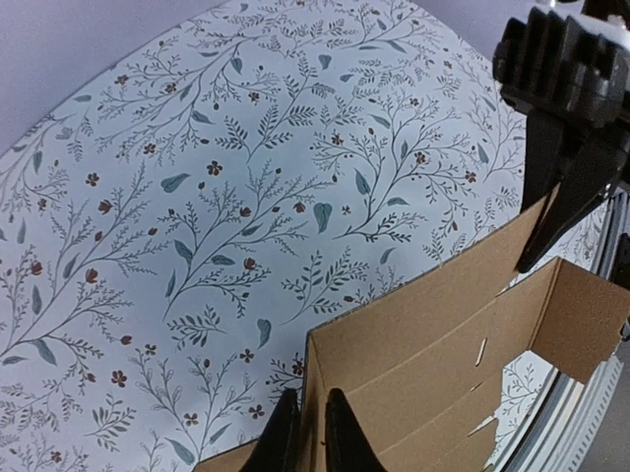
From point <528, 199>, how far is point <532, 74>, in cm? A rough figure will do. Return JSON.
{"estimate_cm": 9}
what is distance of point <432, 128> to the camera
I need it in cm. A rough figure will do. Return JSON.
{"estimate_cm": 41}
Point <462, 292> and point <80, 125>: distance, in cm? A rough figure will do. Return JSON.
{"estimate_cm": 43}
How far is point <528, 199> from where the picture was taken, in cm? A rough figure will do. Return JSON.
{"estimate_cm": 14}
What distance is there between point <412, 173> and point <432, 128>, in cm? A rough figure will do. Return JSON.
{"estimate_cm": 8}
